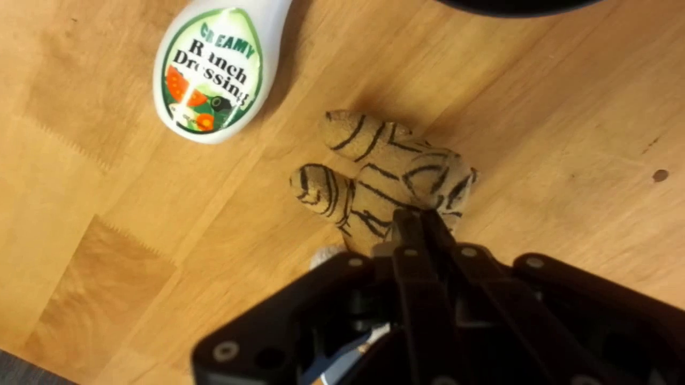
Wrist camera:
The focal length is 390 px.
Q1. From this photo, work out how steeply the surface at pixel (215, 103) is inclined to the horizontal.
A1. 12 degrees

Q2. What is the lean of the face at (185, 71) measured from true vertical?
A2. 80 degrees

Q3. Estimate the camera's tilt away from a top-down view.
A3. 29 degrees

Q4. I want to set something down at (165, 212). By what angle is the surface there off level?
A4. 0 degrees

